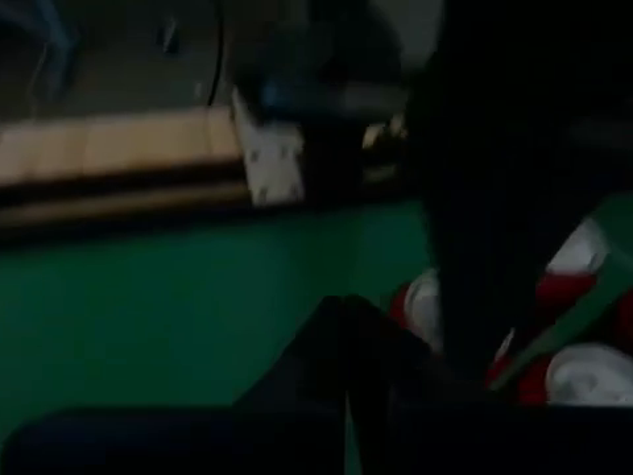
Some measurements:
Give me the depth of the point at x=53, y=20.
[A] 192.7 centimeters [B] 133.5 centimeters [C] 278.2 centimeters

A

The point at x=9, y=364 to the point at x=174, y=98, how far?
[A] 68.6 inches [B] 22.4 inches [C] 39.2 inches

A

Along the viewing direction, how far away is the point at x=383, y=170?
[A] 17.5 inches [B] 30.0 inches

A

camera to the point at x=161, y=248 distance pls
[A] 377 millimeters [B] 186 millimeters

A

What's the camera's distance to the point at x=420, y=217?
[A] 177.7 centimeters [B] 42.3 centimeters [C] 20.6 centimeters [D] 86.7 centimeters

B

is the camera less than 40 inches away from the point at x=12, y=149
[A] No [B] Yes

B

